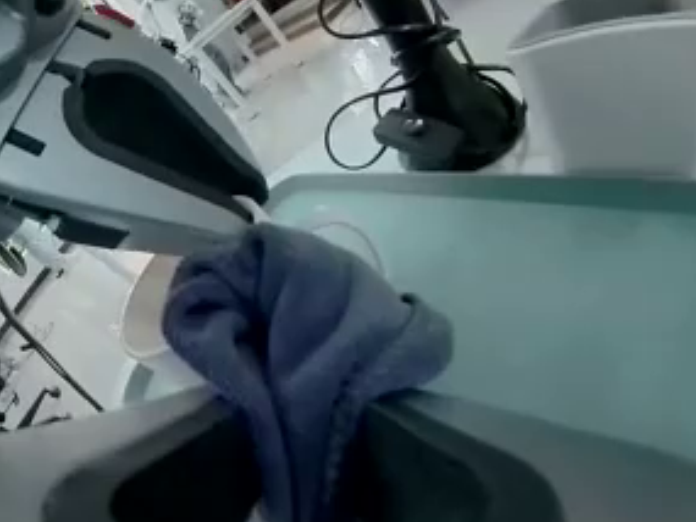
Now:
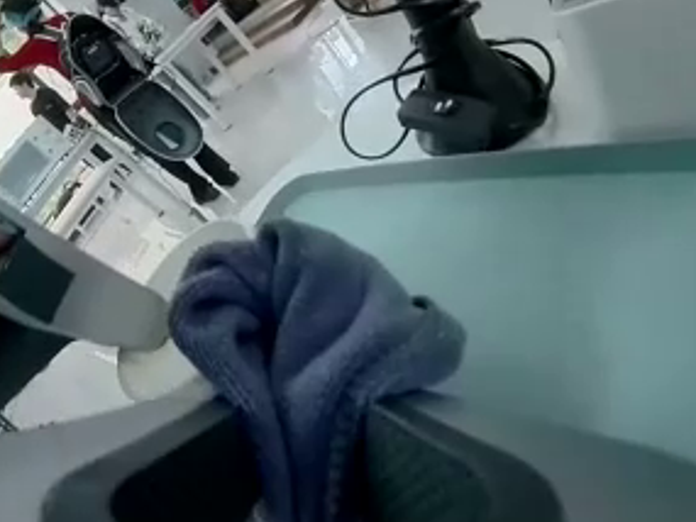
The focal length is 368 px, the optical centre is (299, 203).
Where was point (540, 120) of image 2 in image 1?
[510, 146]
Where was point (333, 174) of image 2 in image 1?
[318, 178]
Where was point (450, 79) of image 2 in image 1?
[428, 100]
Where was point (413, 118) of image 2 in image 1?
[386, 136]
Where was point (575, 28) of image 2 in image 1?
[529, 66]
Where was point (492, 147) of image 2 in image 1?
[461, 168]
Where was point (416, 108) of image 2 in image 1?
[390, 127]
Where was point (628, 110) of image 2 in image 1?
[582, 149]
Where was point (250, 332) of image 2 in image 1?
moved
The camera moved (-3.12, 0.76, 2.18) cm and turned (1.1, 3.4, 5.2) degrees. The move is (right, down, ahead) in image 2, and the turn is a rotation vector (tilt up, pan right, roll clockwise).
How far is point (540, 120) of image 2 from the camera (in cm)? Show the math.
In image 1: (510, 146)
Lens distortion: too large to triangulate
Depth by eye: about 20.1 cm
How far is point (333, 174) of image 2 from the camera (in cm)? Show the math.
In image 1: (318, 178)
Lens distortion: small
Without the rotation = (318, 178) rotated by (-1.1, -3.4, -5.2) degrees = (294, 184)
Parallax in x = 294 - 333 = -39 px
Pixels from centre = 294 - 299 = -5 px
Depth = (focal length * move right - pixels from centre * move ahead) / parallax = (368 * (-3.12) - (-5) * 2.18) / (-39) = (-1148.16 - (-10.9)) / (-39) = -1137.26 / (-39) = 29.2 cm
